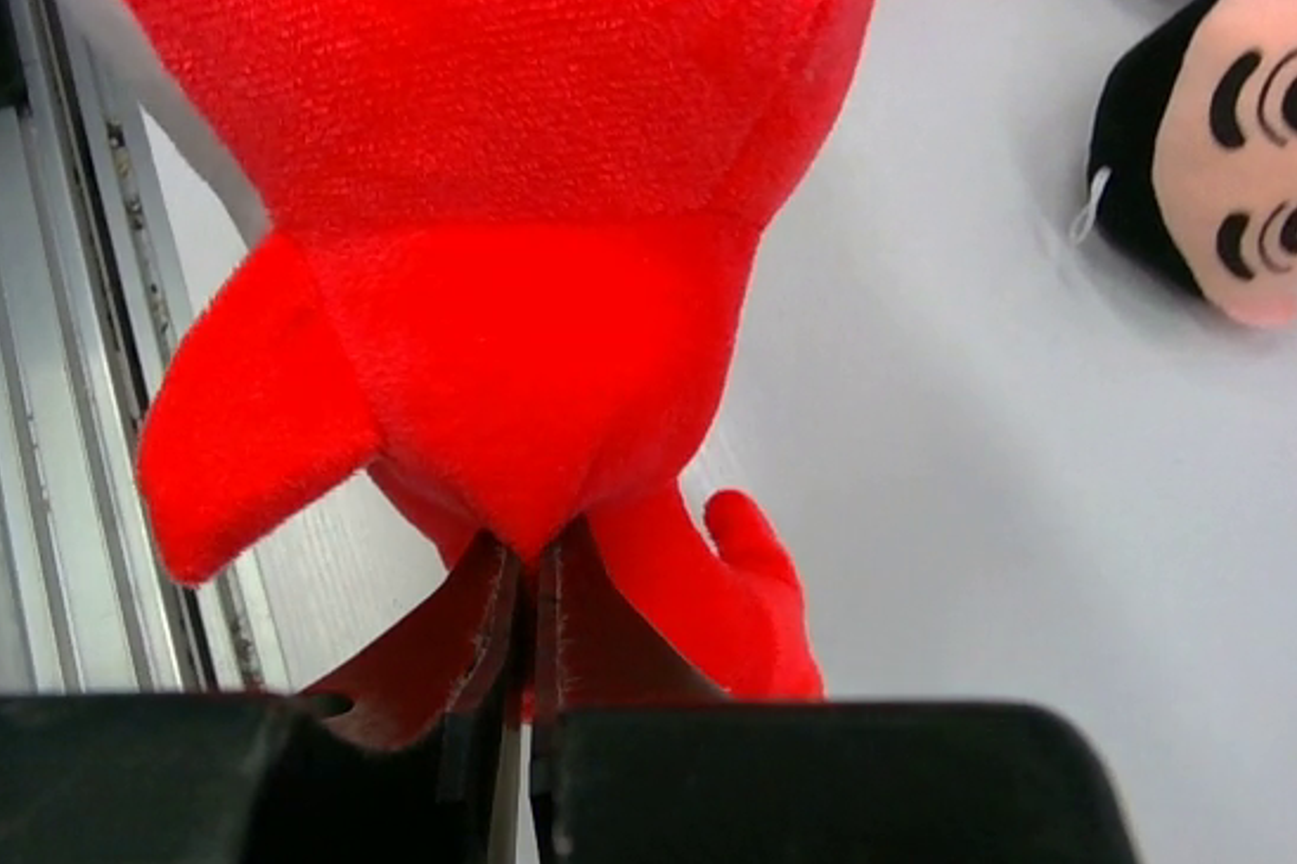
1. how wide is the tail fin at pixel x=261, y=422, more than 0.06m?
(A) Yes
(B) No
B
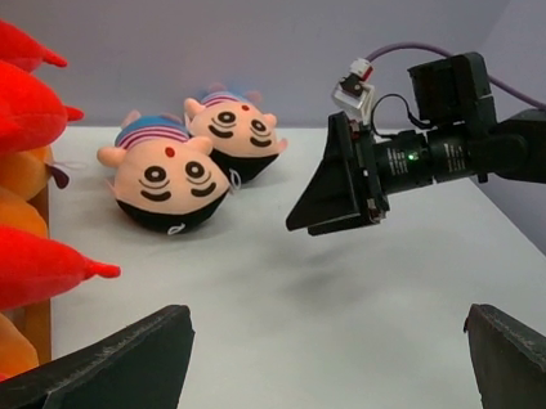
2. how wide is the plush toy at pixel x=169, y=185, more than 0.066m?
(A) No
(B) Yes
B
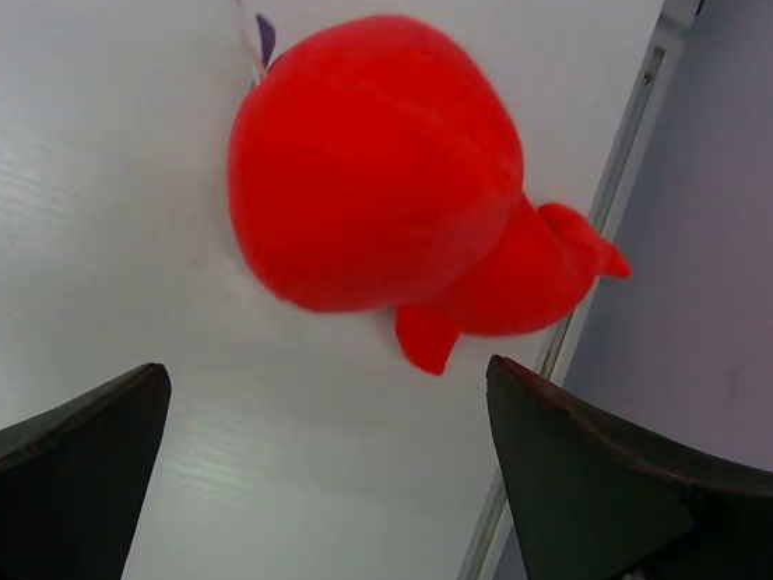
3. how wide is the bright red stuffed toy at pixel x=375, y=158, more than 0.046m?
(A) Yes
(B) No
A
